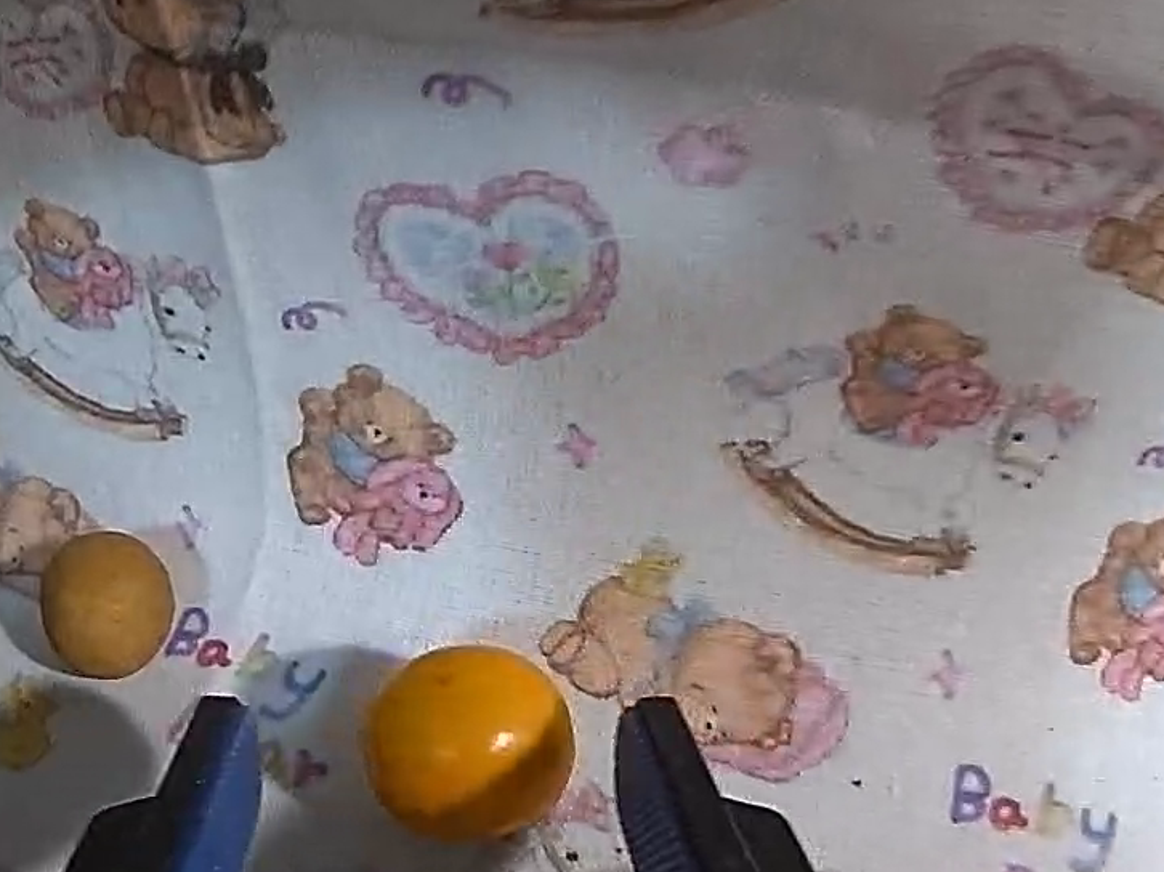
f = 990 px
will need to grip the yellow cherry tomato at [468, 734], how wide is it
Answer in inches. Tell me briefly.
Answer:
To grasp the yellow cherry tomato at [468, 734], the gripper must open about 1.1 inches.
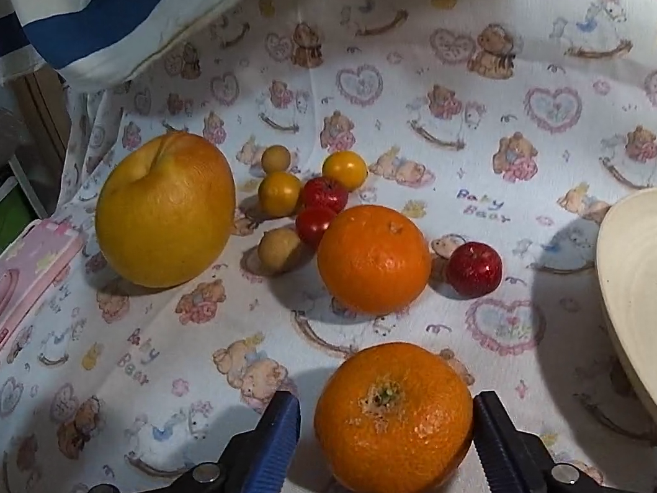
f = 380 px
will need to grip the dimpled orange mandarin at [393, 415], how wide is it
Answer in inches. Tell me briefly.
Answer:
To grasp the dimpled orange mandarin at [393, 415], the gripper must open about 1.8 inches.
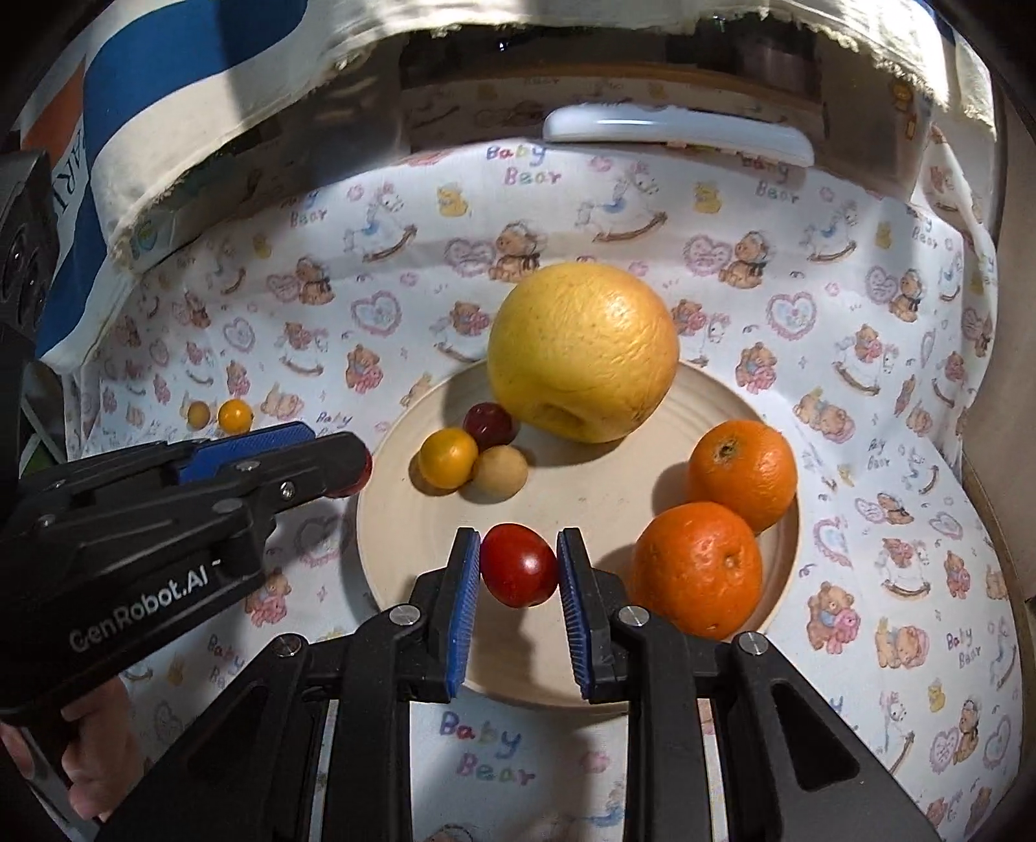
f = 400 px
will need to grip the big yellow pomelo at [584, 346], how wide is it
Answer in inches. Tell me briefly.
Answer:
To grasp the big yellow pomelo at [584, 346], the gripper must open about 3.3 inches.
